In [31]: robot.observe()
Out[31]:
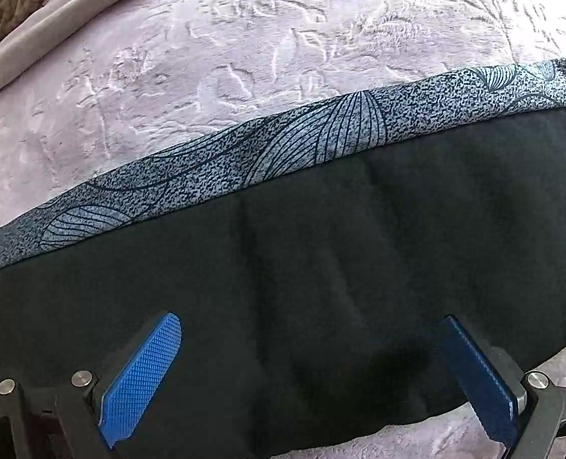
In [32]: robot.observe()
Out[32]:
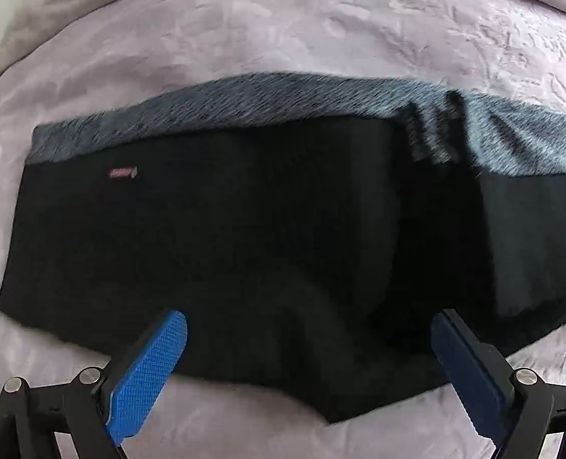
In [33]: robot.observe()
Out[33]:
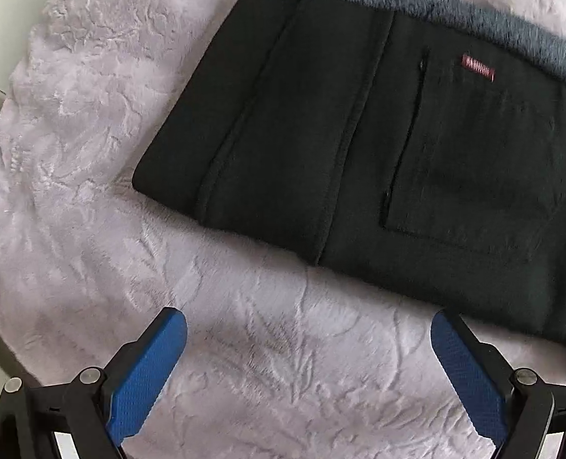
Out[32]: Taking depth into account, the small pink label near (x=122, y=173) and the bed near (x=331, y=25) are 215mm apart.
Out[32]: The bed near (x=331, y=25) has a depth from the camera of 234mm.
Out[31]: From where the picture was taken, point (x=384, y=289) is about 185mm away.
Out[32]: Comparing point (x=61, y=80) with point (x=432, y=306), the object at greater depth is point (x=61, y=80).
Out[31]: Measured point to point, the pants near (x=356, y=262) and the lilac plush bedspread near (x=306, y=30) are 213mm apart.
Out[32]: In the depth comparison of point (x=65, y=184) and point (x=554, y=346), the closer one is point (x=554, y=346).
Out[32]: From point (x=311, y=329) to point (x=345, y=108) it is 137mm.
